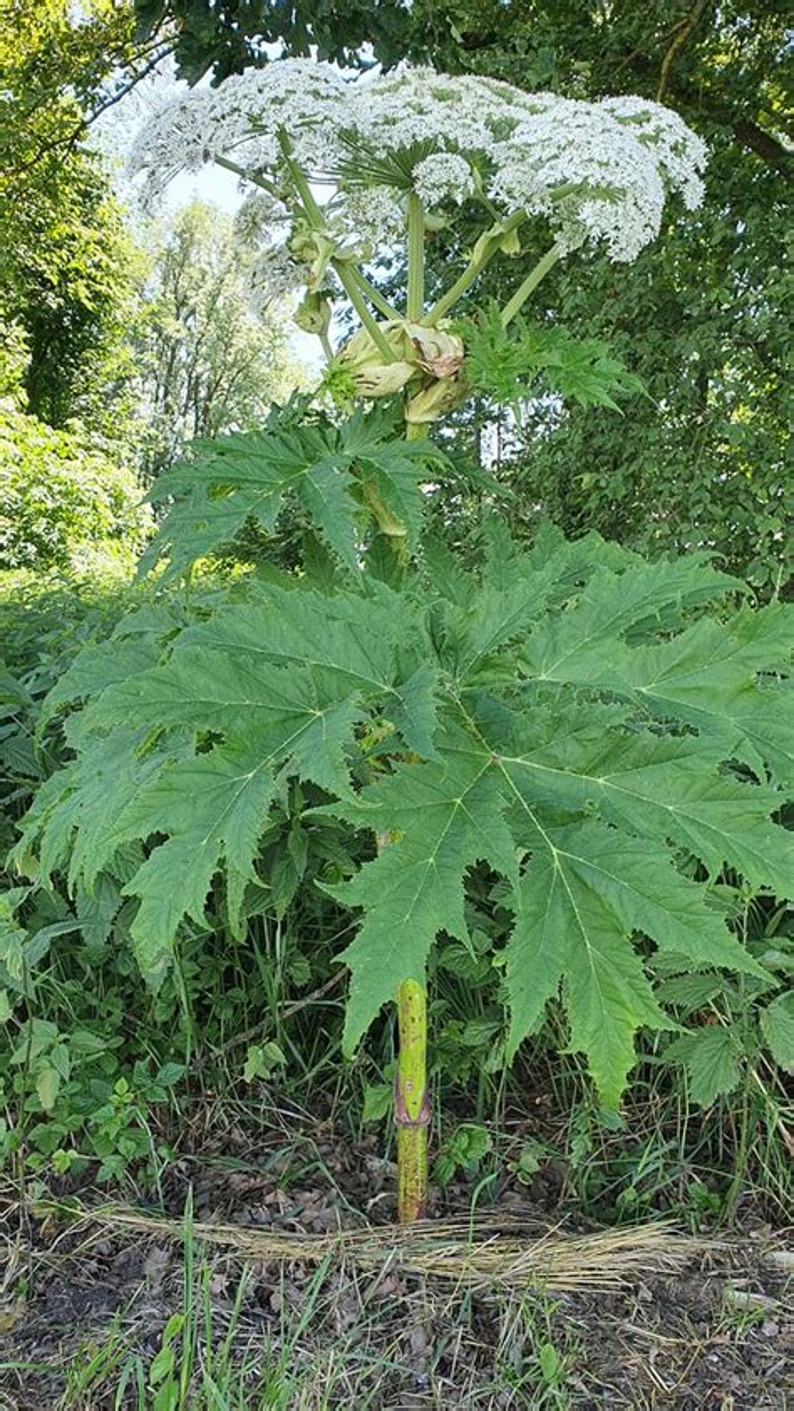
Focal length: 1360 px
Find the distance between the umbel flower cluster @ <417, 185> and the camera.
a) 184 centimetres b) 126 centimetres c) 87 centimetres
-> a
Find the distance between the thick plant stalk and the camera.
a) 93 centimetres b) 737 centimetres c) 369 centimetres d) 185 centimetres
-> d
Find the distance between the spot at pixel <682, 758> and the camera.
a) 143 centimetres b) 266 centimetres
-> a
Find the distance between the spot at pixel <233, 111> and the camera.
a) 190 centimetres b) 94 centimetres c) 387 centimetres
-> a
